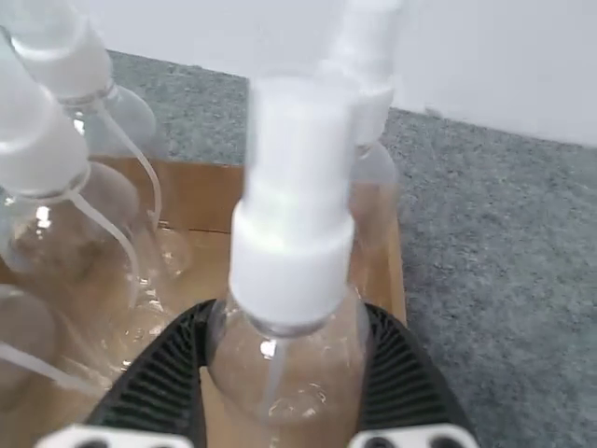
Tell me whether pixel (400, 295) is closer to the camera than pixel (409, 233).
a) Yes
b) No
a
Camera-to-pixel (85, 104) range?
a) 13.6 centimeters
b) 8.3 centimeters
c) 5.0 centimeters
a
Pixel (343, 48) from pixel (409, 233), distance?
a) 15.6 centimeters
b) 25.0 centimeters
a
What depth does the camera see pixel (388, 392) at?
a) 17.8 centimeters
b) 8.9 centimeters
b
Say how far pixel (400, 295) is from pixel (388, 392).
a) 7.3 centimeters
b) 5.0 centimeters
a
